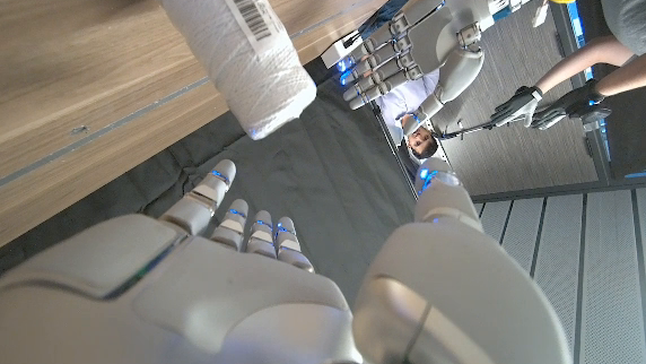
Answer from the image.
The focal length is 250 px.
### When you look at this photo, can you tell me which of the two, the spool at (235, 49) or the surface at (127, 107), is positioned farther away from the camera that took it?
surface at (127, 107)

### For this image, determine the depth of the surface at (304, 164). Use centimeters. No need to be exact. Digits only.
85

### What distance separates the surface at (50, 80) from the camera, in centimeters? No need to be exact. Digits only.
15

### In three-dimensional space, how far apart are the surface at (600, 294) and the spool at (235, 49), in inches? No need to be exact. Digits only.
71

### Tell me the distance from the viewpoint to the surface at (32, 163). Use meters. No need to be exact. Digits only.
0.22

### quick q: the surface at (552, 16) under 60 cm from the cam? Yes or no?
no

